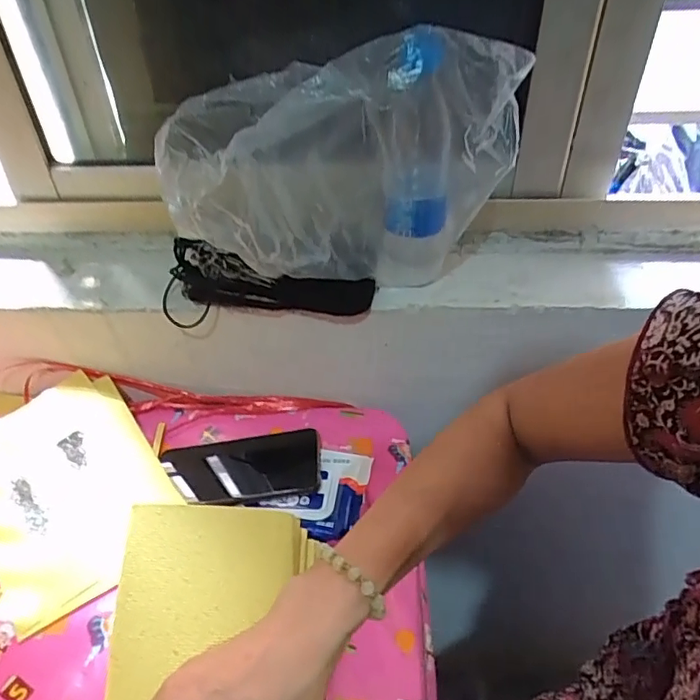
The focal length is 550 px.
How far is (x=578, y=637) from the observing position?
103.4cm

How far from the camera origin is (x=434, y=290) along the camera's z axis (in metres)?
0.572

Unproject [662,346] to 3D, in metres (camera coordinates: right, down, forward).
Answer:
(0.162, -0.002, 0.284)

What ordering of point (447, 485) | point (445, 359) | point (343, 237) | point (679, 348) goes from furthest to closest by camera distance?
1. point (445, 359)
2. point (343, 237)
3. point (447, 485)
4. point (679, 348)

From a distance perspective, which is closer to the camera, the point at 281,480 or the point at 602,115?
the point at 602,115

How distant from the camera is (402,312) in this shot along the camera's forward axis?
0.560 meters

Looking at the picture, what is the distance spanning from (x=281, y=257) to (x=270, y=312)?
93 millimetres

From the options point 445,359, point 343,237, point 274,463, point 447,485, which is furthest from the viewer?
point 274,463

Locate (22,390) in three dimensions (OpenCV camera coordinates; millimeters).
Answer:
(-390, 49, 651)

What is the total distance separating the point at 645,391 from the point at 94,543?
475 mm

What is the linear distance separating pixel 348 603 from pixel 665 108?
0.616 metres

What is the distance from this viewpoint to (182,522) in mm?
388

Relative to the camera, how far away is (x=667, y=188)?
54.06 inches

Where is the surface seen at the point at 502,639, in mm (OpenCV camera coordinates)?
(292, 554, 1047)

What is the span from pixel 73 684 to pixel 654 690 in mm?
407

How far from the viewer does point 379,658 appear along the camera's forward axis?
0.429 metres

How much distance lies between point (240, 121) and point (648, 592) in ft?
3.394

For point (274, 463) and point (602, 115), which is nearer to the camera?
point (602, 115)

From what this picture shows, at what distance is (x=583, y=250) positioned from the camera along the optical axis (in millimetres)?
599

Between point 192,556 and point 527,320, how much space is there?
1.252 feet

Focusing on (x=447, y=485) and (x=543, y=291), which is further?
(x=543, y=291)

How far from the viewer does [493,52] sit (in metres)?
0.417

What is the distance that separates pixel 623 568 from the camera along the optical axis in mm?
980
